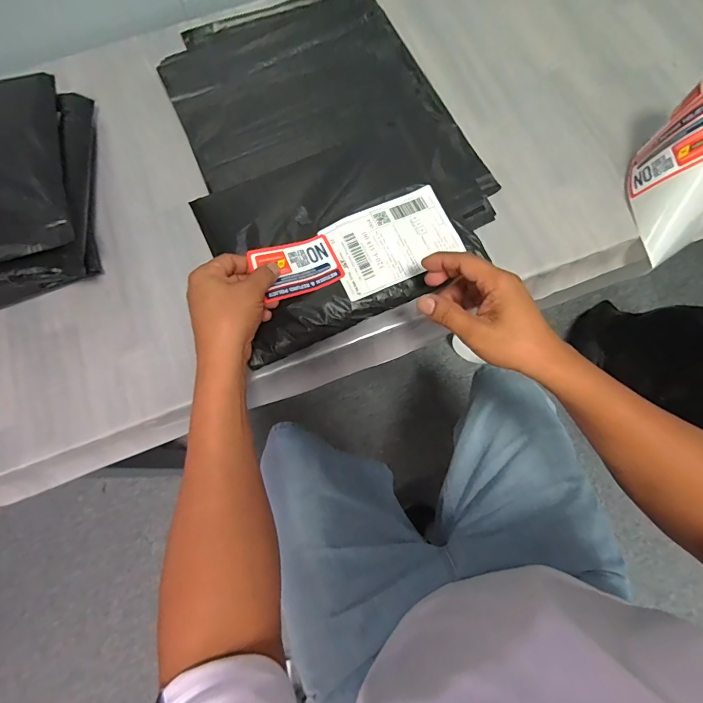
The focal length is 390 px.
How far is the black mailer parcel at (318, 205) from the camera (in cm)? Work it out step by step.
Endpoints: (213, 255), (465, 157)
True size ~ 32.3 cm
Size in the image = sqrt((465 - 213)**2 + (255 - 157)**2) = 270 px
Depth = focal length * true size / size in the image = 390 * 32.3 / 270 = 46.7 cm
